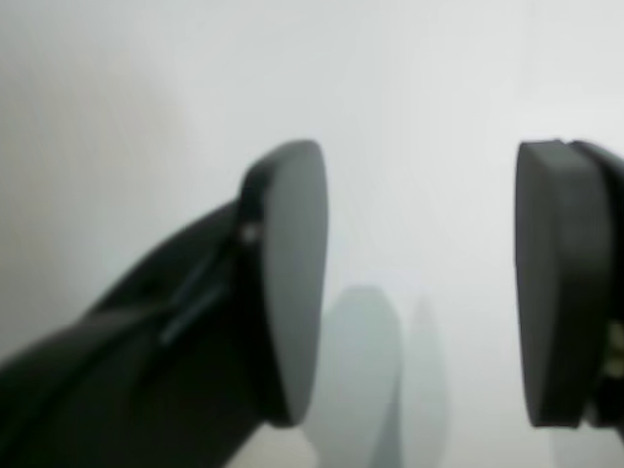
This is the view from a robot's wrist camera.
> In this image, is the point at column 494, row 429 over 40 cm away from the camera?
no
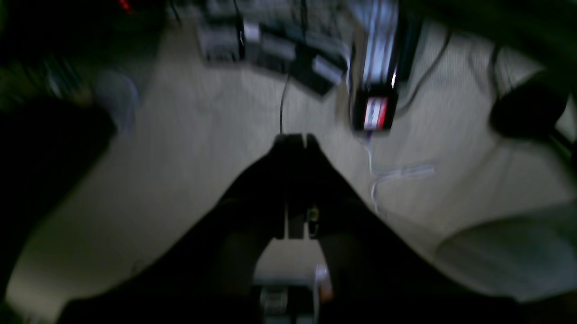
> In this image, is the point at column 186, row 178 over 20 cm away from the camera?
yes
